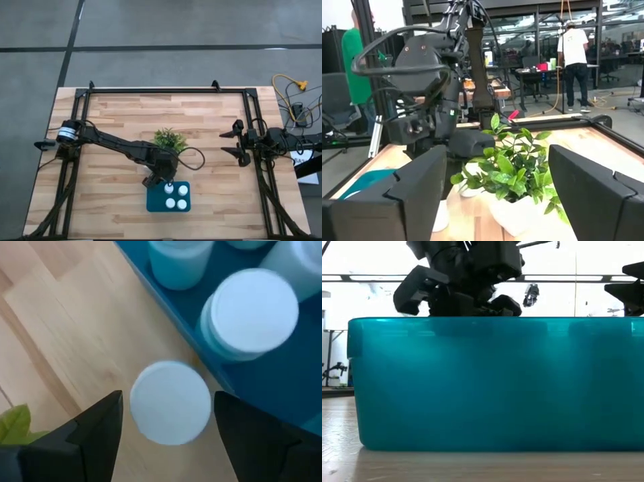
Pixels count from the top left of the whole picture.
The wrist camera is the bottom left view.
How far away from the fingertips is the round cap at (137, 404)? Answer in cm. Just the number.

2.1

